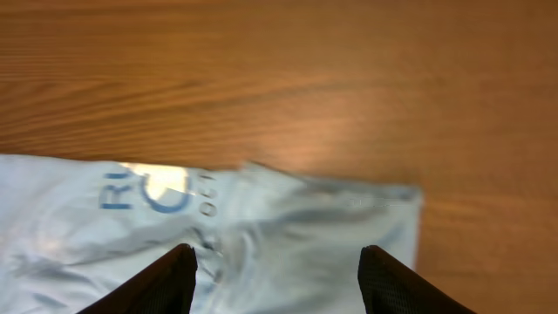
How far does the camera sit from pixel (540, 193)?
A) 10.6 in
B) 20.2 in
A
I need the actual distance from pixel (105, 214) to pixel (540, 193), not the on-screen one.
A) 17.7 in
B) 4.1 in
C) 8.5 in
A
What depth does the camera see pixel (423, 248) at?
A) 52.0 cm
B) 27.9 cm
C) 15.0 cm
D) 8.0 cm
B
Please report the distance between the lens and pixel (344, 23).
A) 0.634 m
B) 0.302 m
B
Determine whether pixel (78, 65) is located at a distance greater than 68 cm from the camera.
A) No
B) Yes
A
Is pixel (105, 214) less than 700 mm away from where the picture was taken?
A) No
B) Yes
B
